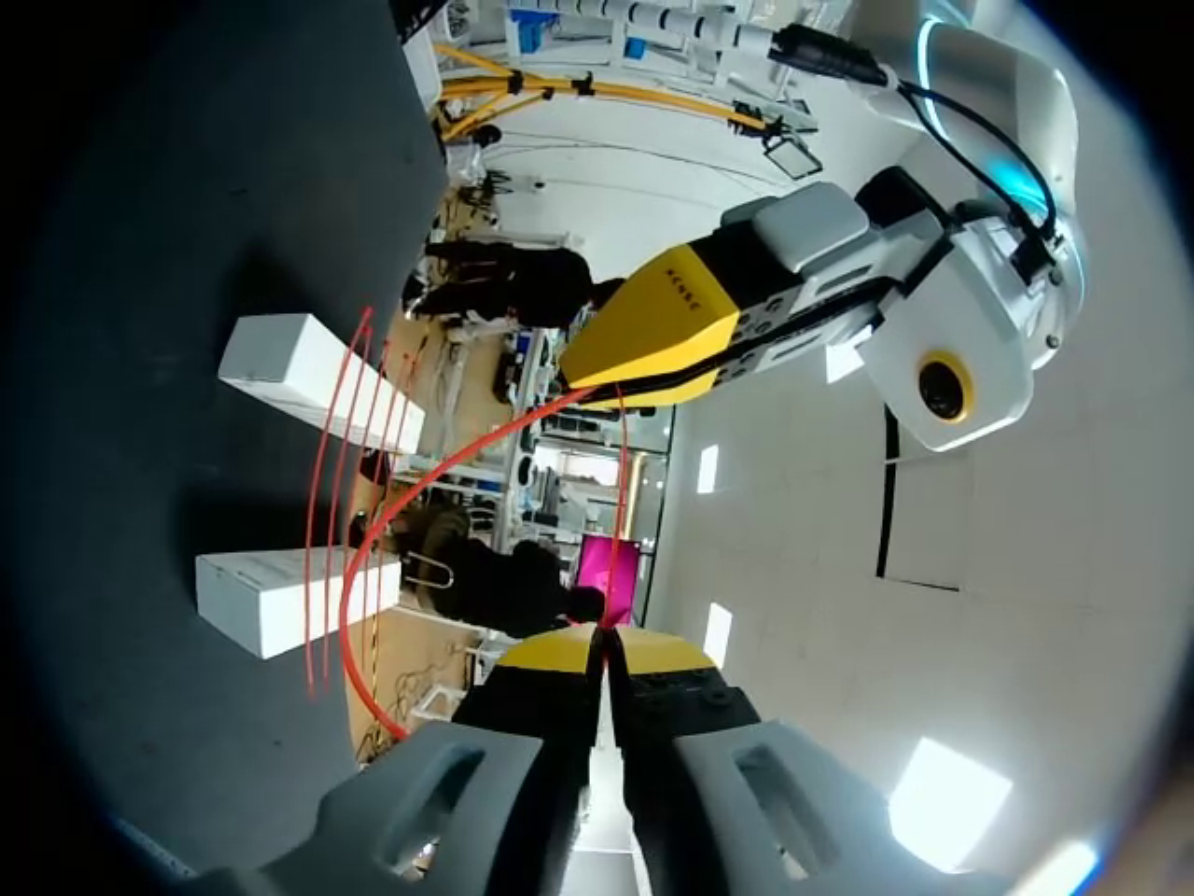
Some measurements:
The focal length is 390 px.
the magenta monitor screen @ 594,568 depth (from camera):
226.4 cm
